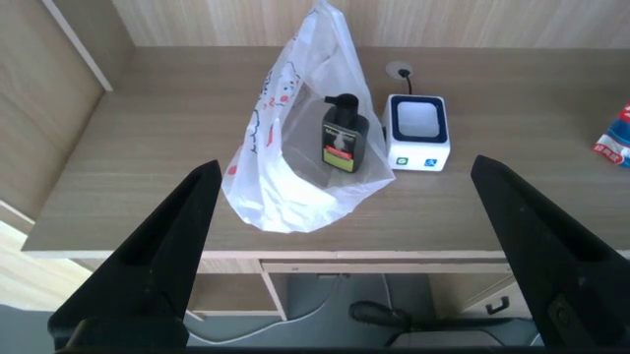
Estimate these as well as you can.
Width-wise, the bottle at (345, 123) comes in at 6.6 centimetres.
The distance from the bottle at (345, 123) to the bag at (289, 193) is 12.9 centimetres.
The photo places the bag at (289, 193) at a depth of 40.0 centimetres.
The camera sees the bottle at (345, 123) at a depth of 45.2 centimetres.
